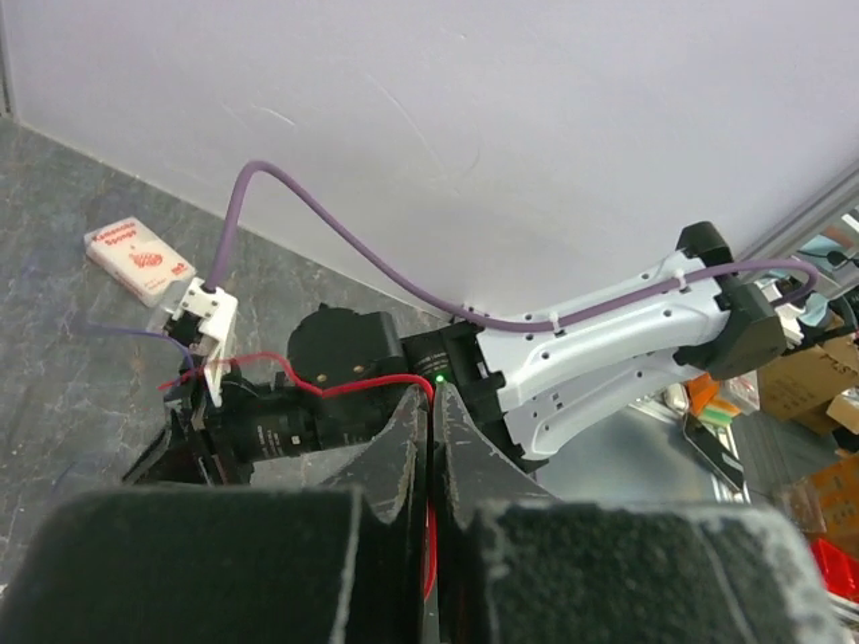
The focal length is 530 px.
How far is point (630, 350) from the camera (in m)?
0.391
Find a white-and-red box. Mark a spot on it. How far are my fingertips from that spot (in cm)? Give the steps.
Where the fingertips would meet: at (429, 392), depth ≈ 14.9 cm
White-and-red box: at (126, 248), depth ≈ 62.4 cm
Ahead = object depth - fingertip depth = 62.4 - 14.9 = 47.5 cm
Right of the fingertips ≈ -37.0 cm
Down from the fingertips ≈ -10.9 cm
Total distance = sqrt(ahead^2 + right^2 + down^2) = sqrt(47.5^2 + (-37.0)^2 + (-10.9)^2) = 61.2 cm
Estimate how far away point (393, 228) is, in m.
0.783
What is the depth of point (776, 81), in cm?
57.1
